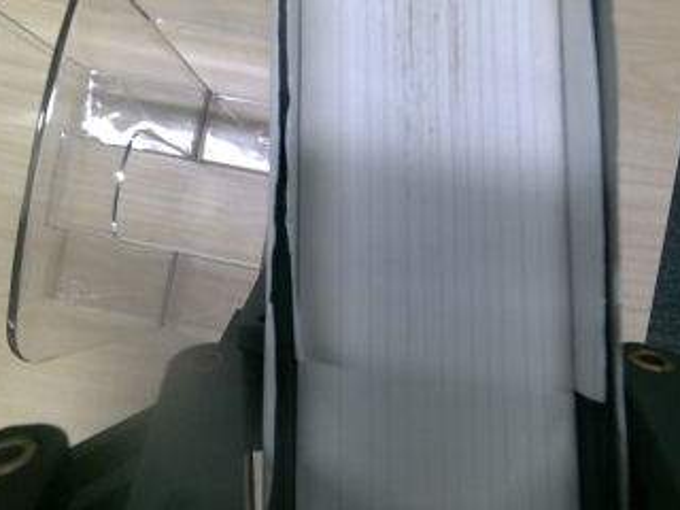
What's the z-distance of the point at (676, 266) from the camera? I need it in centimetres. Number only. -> 93.8
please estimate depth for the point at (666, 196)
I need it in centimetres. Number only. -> 26.1
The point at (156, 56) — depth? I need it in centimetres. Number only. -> 23.4
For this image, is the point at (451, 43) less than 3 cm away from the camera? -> no
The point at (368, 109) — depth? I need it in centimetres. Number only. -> 6.6
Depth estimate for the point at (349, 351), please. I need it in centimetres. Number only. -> 6.6
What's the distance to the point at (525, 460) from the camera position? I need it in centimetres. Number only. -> 6.4
